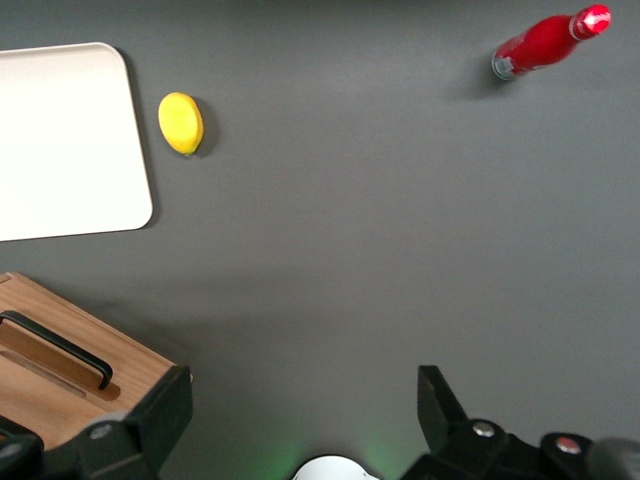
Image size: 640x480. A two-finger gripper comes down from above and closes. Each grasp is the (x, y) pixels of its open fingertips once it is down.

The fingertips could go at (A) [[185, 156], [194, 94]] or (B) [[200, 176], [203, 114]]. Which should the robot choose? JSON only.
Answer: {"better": "A", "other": "finger_hits_object"}

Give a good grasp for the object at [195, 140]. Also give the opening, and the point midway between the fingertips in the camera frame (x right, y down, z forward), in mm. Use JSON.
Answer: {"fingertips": [[160, 133], [211, 112]], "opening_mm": 82, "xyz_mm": [-202, -170, 558]}

